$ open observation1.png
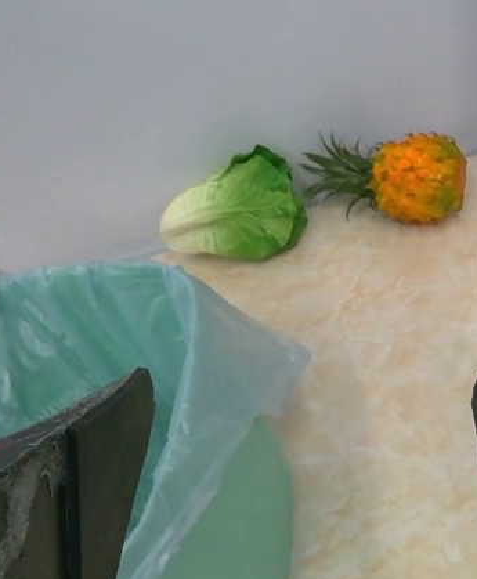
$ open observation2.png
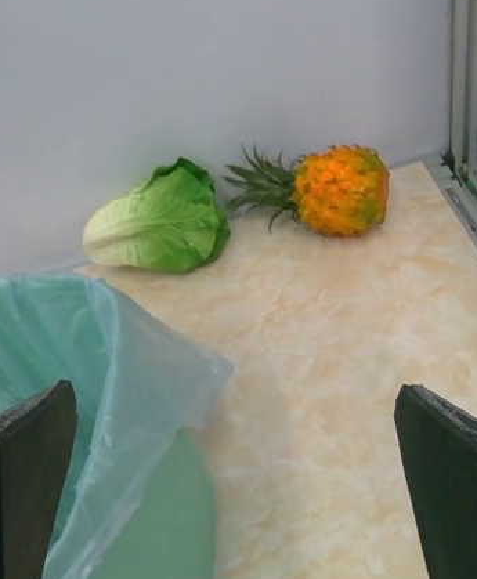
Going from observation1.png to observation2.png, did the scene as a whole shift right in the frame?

no

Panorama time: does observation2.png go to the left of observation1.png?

no

